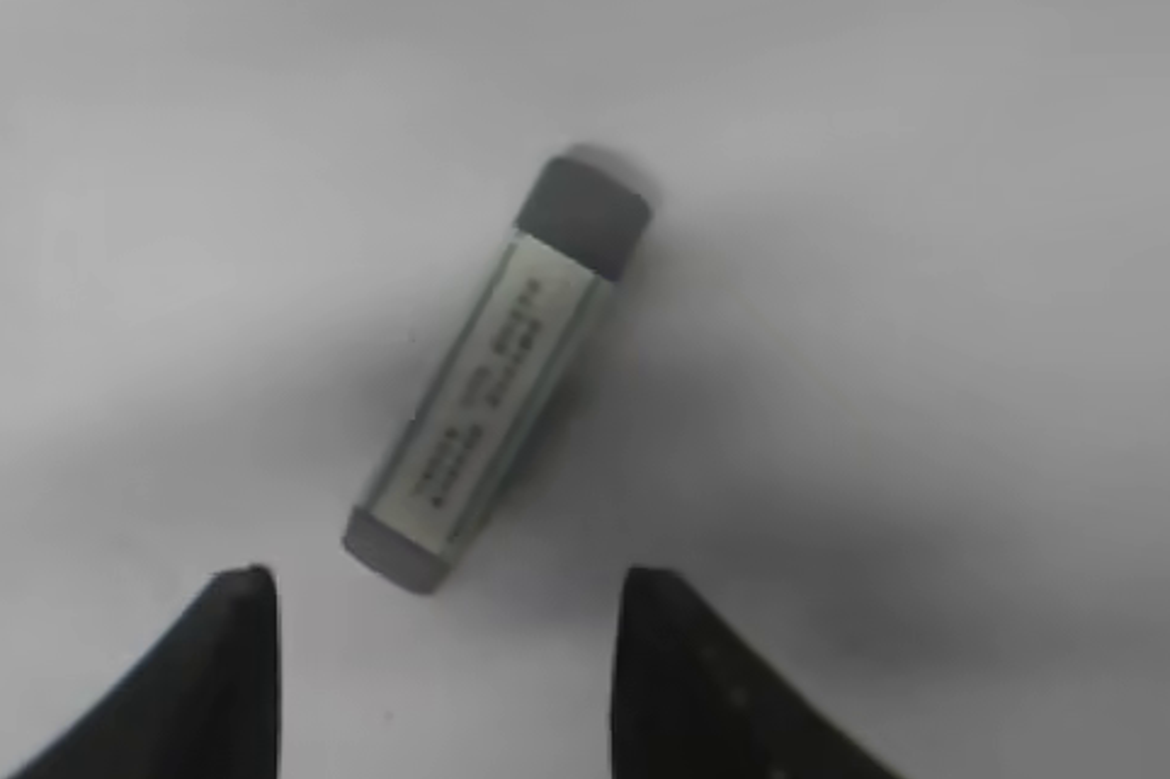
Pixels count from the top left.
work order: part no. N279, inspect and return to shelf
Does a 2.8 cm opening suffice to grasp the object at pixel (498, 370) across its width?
Yes
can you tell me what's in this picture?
a small bar-shaped item with dark ends and a pale printed middle lies on a plain surface, with two dark gripper fingers at the bottom edge.
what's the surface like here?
it's a plain light grey surface with soft shadows across it.
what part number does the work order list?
N279
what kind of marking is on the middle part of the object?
blurry dark printed text
